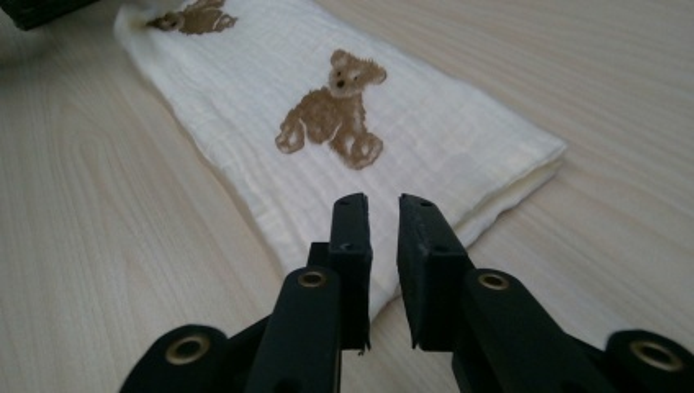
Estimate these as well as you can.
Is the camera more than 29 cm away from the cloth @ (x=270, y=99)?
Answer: No
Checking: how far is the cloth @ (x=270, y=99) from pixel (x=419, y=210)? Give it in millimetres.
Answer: 162 mm
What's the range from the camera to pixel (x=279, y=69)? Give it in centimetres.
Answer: 24 cm
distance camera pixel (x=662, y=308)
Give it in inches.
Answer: 5 in
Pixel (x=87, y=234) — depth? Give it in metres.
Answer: 0.19 m
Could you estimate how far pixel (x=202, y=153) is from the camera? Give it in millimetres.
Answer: 207 mm
